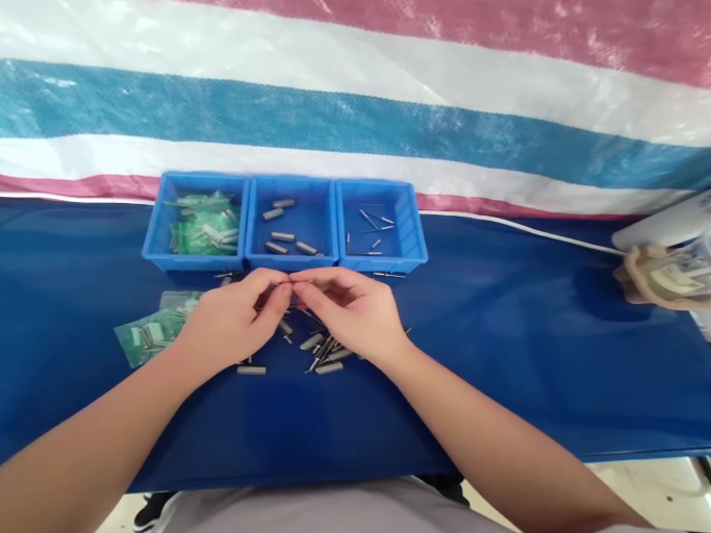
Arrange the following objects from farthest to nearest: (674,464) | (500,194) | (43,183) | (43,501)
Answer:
(674,464), (500,194), (43,183), (43,501)

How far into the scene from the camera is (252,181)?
1.245 feet

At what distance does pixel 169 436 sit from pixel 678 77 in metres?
0.608

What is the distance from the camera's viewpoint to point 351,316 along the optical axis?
28.1 centimetres

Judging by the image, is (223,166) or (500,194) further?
(500,194)

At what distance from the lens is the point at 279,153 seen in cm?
37.8

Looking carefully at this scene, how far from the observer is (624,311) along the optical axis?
0.516 m

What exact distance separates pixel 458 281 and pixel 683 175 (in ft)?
1.144

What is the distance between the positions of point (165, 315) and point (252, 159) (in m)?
0.245

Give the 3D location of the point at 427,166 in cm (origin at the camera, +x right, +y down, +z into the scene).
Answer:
(8.3, -15.5, 42.4)

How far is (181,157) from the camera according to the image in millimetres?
355

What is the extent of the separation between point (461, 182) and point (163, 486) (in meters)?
0.552

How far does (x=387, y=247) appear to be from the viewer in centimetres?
43.9

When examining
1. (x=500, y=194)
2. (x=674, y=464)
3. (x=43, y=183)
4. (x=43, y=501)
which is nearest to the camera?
(x=43, y=501)

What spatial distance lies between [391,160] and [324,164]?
0.078 meters

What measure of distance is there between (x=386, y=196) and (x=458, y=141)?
11.1 cm

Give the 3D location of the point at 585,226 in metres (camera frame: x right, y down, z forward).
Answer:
(0.333, -0.074, 0.532)

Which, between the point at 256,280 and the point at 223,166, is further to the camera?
the point at 223,166

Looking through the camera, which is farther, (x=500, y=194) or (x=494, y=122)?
(x=500, y=194)

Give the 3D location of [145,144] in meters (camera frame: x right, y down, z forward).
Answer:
(-0.214, -0.164, 0.336)

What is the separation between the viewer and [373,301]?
0.284 meters

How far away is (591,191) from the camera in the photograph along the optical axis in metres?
0.459

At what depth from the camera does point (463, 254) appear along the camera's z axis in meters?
0.670
